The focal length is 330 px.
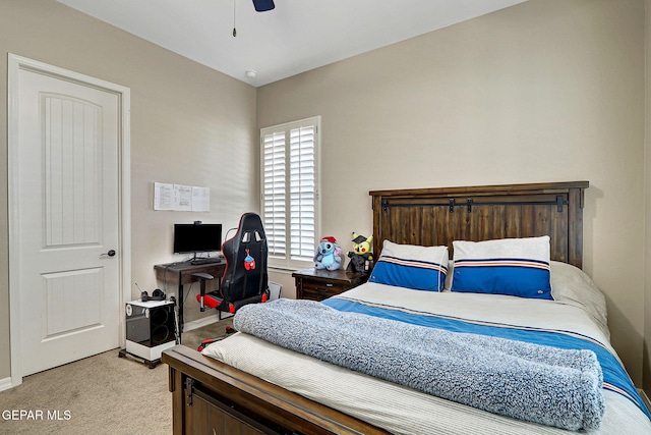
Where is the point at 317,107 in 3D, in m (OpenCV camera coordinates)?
(-0.09, -1.23, 3.69)

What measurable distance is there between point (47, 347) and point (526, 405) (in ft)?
10.8

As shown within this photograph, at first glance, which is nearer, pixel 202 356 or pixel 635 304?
pixel 202 356

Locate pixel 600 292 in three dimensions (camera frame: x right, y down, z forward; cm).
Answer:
(186, 51, 223)

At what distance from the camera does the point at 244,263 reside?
2.79 metres

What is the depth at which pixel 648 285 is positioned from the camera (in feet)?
6.93

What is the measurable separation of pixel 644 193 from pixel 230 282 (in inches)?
118

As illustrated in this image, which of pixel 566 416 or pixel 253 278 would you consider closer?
pixel 566 416

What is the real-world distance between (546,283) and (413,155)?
1.53 meters

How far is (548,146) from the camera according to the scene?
247cm

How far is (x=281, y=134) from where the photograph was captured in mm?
4000

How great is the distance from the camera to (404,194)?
300 centimetres

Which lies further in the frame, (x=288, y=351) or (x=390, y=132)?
(x=390, y=132)

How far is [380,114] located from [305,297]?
1.92 m

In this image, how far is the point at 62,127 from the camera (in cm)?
268

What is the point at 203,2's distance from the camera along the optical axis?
259 centimetres

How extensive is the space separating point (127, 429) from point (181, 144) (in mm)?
2564

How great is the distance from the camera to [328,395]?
994 millimetres

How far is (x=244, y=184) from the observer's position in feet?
13.7

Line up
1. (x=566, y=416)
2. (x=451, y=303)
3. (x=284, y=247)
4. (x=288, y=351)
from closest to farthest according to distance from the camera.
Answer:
(x=566, y=416)
(x=288, y=351)
(x=451, y=303)
(x=284, y=247)

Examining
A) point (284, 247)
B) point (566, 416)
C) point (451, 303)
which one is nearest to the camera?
point (566, 416)

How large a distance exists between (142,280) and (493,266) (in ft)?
10.0

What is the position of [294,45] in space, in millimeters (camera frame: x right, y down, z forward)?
(-304, -1687, 3240)
